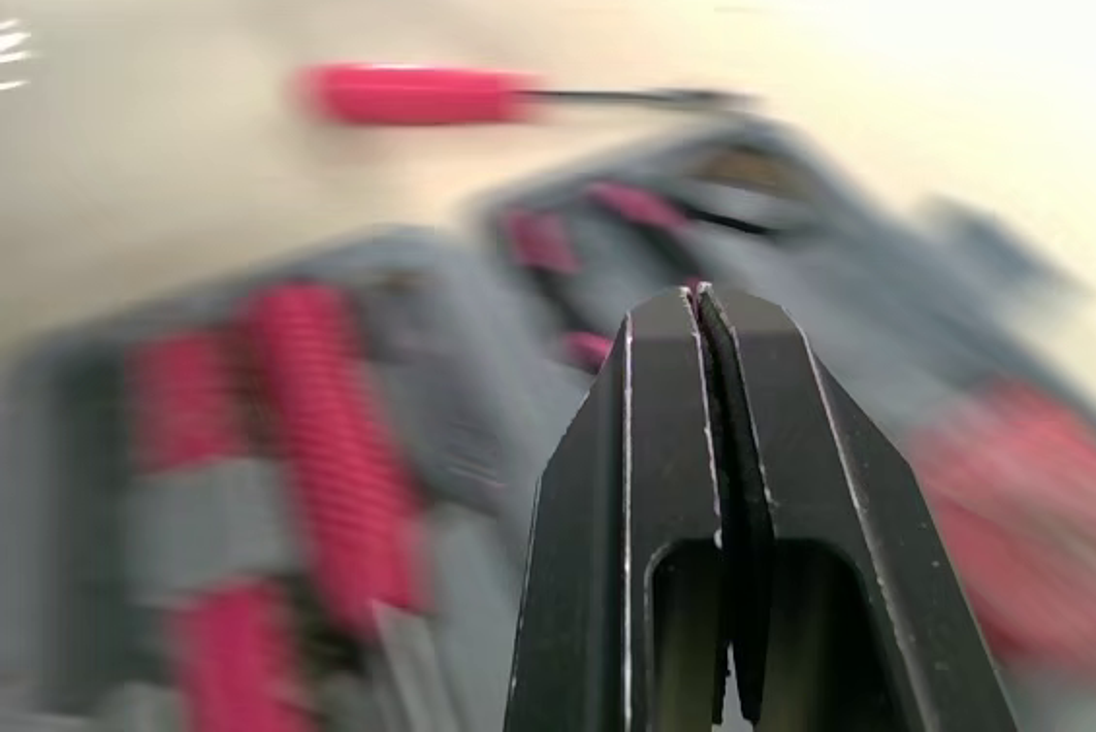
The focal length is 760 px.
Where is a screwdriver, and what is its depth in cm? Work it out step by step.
Location: (352, 92)
Endpoints: (305, 95), (734, 95)
Size in the image = 734 − 305 = 429 px
Actual size ≈ 17.9 cm
Depth = focal length × actual size ÷ size in the image = 760 × 17.9 ÷ 429 = 31.7 cm
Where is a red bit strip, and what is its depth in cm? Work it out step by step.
Location: (355, 498)
Endpoints: (291, 471), (388, 445)
Size in the image = √((388 − 291)² + (471 − 445)²) = 100 px
Actual size ≈ 2.4 cm
Depth = focal length × actual size ÷ size in the image = 760 × 2.4 ÷ 100 = 18.2 cm
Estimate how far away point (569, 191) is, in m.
0.259
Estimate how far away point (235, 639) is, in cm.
15.4
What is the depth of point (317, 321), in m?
0.215
